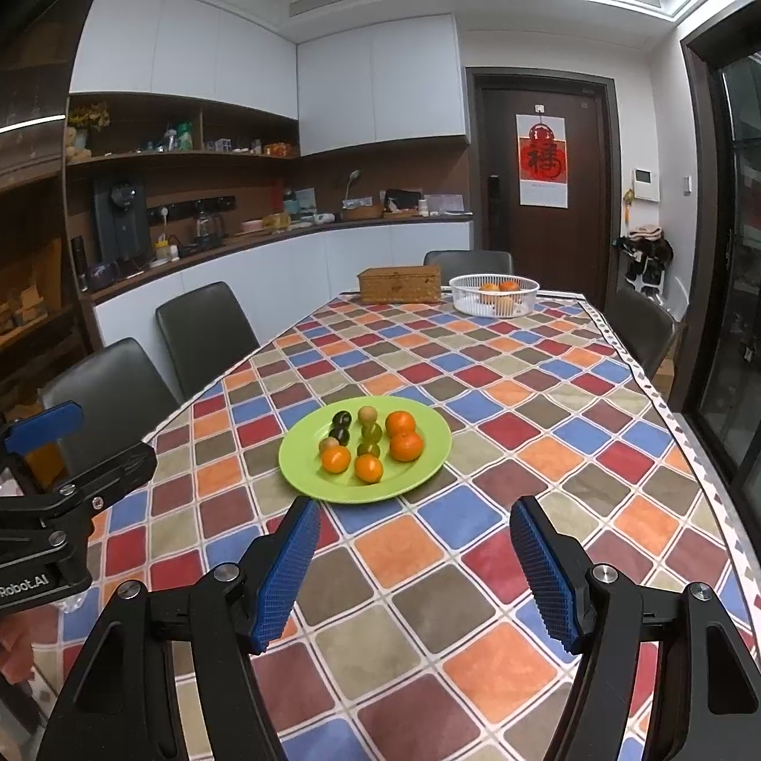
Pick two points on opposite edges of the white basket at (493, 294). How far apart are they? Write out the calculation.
Real size ≈ 23.6 cm
Edge pixels: (451, 295), (537, 297)
Size in pixels = sqrt((537 - 451)^2 + (297 - 295)^2) = 86 px
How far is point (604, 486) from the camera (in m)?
0.377
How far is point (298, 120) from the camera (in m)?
1.645
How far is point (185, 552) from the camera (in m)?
0.315
